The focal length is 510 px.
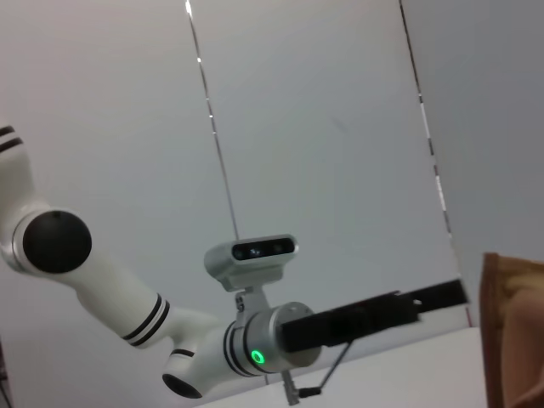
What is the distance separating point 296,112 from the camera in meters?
0.936

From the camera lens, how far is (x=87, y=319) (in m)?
0.834

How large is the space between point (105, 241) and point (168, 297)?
139 millimetres

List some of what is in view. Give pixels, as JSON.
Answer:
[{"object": "bag", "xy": [510, 323]}]

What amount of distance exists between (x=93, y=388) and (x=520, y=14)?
0.849 metres

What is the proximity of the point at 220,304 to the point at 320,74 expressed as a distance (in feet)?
1.488

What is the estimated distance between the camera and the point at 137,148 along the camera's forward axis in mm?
872

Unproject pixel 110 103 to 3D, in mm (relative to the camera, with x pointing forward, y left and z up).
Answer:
(868, 280, 171)

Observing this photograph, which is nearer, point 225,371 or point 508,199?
point 225,371

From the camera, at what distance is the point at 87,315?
0.835 m

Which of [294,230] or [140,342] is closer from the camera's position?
[140,342]

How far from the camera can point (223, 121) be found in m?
0.907

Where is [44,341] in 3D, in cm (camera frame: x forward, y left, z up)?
(81.9, 36.7, -21.5)

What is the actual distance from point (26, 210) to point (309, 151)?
0.549 metres

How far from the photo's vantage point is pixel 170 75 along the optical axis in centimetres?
89.3

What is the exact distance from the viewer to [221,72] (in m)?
0.912

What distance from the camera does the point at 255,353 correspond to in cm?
45.3

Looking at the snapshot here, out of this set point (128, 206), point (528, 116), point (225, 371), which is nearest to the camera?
point (225, 371)
